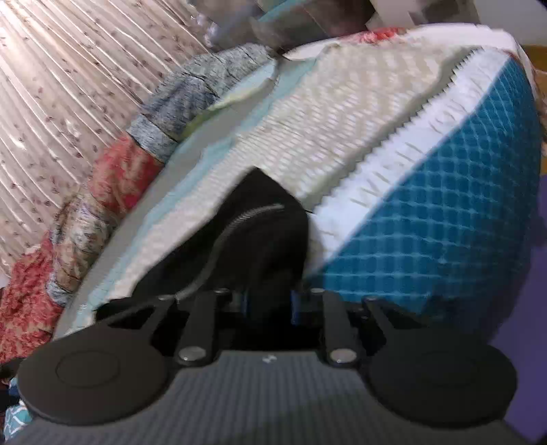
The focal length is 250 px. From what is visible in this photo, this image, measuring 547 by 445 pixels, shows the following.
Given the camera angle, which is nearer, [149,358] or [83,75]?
[149,358]

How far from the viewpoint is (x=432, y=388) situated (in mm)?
37

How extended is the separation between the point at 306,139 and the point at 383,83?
4.51 inches

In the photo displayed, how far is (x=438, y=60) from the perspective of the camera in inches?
7.82

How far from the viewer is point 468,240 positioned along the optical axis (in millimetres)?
115

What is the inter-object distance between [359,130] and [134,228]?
1.851ft

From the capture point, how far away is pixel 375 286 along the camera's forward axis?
0.136 m

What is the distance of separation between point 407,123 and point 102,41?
1484mm

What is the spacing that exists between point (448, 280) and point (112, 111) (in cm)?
148.2

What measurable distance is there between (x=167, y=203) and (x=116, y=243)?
0.270m

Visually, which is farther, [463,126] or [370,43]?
[370,43]

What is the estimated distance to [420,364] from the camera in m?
0.046

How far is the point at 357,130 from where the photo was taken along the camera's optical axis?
0.728ft

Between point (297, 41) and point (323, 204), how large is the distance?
0.710m

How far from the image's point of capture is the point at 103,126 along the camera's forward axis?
3.602 ft

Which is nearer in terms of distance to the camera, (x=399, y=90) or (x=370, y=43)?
(x=399, y=90)

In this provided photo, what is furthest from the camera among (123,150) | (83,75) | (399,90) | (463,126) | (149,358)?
(83,75)

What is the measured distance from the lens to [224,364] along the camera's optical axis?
53mm

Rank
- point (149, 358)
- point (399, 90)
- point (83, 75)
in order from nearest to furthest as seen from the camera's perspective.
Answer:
1. point (149, 358)
2. point (399, 90)
3. point (83, 75)

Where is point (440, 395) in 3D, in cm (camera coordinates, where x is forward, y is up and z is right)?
(3.5, -3.7, 3.6)

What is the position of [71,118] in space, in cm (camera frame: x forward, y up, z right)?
(98.1, 53.1, -104.7)

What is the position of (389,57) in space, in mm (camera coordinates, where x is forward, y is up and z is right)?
(263, 214, 162)

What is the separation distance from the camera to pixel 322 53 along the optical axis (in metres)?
0.466
